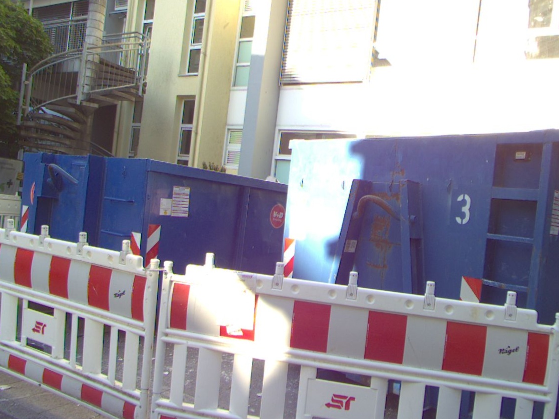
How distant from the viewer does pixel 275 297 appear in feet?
20.6

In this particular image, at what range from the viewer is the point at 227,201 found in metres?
5.42

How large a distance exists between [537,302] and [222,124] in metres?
11.1

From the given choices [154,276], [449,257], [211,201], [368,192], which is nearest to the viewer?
[449,257]

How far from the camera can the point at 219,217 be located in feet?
17.6

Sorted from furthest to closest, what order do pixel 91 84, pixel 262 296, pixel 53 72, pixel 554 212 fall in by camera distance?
pixel 53 72
pixel 91 84
pixel 262 296
pixel 554 212

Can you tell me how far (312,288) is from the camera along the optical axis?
4321 millimetres

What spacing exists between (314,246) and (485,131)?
680 centimetres

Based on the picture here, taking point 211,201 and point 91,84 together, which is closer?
point 211,201

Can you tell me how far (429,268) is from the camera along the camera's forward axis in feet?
11.5

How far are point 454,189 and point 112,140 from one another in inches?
480

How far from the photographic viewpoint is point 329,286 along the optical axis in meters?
3.94

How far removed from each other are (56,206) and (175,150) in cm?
780

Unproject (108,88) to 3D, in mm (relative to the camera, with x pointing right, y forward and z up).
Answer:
(-3774, 11278, 2579)

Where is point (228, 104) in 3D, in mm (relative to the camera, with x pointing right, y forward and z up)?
(-1346, 13299, 2685)

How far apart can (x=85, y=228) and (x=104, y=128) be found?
37.1 ft

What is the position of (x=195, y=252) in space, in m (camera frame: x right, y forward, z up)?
(-0.87, 5.15, -0.43)

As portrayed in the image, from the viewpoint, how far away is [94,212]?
16.4 ft

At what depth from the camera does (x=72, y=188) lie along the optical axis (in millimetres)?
5393

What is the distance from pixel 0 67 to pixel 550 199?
13.0m

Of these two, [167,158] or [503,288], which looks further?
[167,158]

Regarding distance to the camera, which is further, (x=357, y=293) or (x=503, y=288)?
(x=357, y=293)

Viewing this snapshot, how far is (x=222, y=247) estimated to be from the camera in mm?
5412
